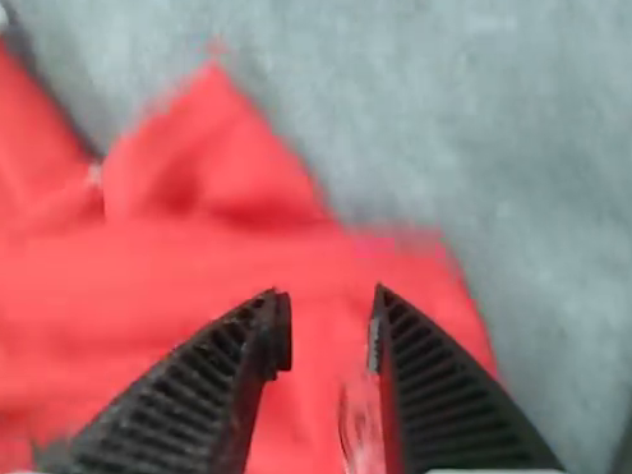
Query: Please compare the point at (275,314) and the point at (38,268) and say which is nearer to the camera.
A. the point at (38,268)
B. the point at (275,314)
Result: B
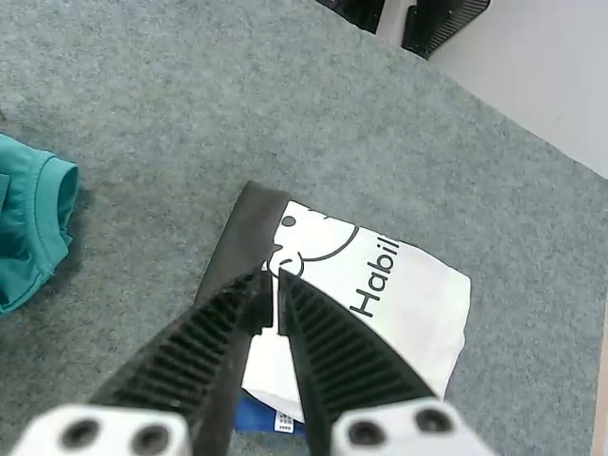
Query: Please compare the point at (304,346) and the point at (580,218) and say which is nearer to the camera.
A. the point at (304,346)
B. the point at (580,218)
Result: A
